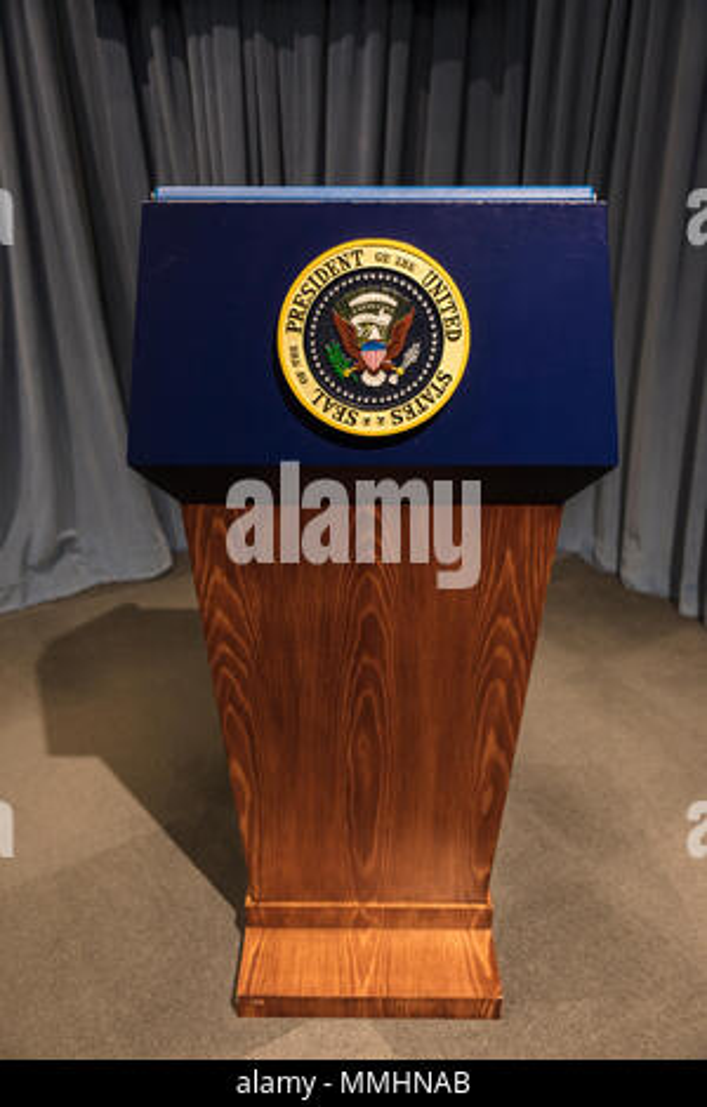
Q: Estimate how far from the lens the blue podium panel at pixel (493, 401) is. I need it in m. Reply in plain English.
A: Seen from the camera, the blue podium panel at pixel (493, 401) lies at a depth of 1.390 meters.
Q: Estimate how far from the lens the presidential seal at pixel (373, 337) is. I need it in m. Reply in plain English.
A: Seen from the camera, the presidential seal at pixel (373, 337) lies at a depth of 1.399 meters.
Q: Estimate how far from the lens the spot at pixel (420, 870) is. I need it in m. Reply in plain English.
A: Seen from the camera, the spot at pixel (420, 870) lies at a depth of 1.926 meters.
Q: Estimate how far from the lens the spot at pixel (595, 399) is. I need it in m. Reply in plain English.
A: Seen from the camera, the spot at pixel (595, 399) lies at a depth of 1.377 meters.
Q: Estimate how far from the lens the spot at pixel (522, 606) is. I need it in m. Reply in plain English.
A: Seen from the camera, the spot at pixel (522, 606) lies at a depth of 1.581 meters.
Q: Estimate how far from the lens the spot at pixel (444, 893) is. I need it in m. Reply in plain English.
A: Seen from the camera, the spot at pixel (444, 893) lies at a depth of 1.969 meters.
